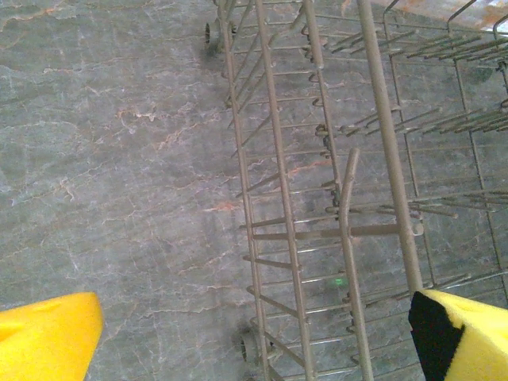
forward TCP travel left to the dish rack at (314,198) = 26.2 centimeters
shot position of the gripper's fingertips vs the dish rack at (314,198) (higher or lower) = lower
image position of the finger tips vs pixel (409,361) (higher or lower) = higher
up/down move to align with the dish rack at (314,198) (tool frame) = 9.7 centimeters down
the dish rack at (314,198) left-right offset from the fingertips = 7.1 centimeters right
